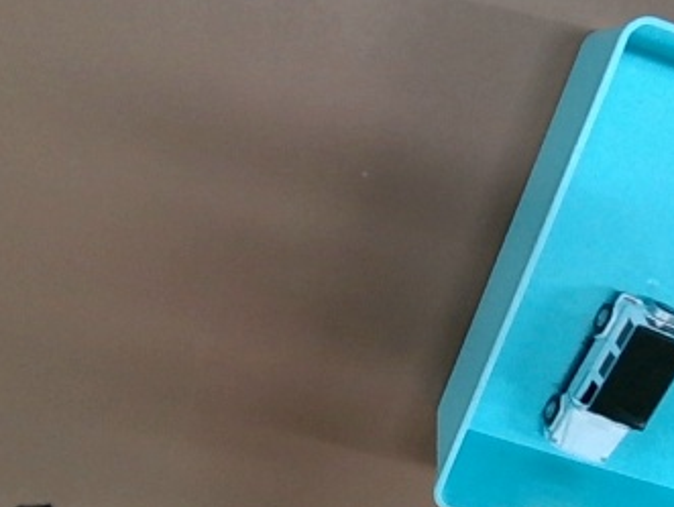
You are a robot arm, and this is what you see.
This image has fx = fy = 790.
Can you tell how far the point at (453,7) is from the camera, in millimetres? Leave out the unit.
506
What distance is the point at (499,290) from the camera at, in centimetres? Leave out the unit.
51.4
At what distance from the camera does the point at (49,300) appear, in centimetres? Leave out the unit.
57.8
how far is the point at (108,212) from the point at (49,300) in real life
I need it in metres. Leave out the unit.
0.083
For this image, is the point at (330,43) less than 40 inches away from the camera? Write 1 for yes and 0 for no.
1
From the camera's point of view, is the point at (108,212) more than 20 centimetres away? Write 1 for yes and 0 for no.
1
